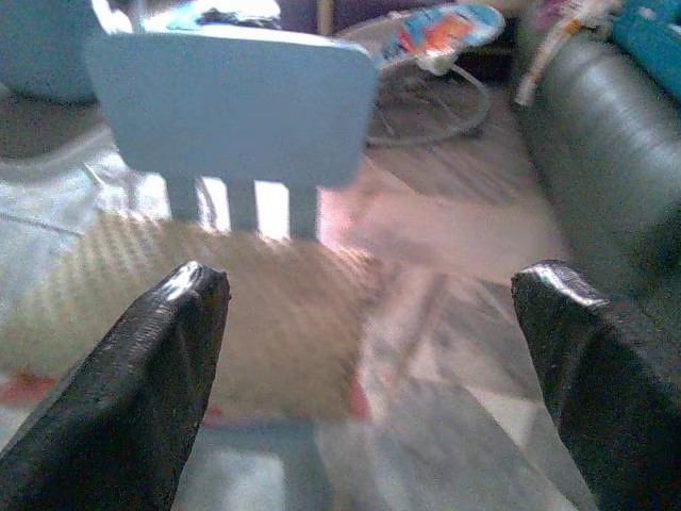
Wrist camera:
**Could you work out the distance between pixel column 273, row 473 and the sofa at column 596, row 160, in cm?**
Roughly 90.1 cm.

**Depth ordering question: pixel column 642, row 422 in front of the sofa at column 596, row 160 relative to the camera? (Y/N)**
Y.

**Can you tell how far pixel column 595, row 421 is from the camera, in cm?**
Roughly 7.4 cm.

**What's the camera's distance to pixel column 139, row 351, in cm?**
Roughly 6.5 cm.

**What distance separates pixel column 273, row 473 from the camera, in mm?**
Roughly 757 mm.

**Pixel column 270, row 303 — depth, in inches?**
Roughly 19.9 in.

